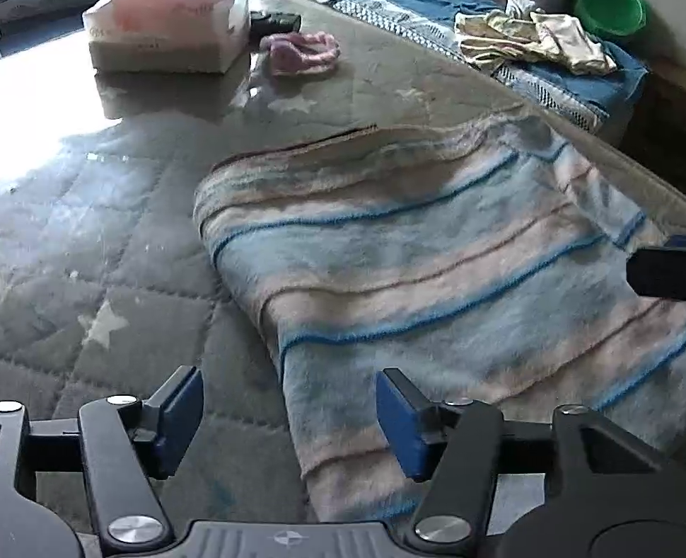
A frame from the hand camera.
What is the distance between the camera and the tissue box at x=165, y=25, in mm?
about 344 mm

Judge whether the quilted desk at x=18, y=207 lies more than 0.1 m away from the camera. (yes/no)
yes

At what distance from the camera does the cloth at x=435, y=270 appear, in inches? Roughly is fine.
about 9 in

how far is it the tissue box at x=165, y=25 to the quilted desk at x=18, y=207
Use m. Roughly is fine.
about 0.18 m

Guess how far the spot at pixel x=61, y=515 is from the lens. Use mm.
about 149 mm

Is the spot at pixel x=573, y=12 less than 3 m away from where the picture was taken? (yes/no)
yes

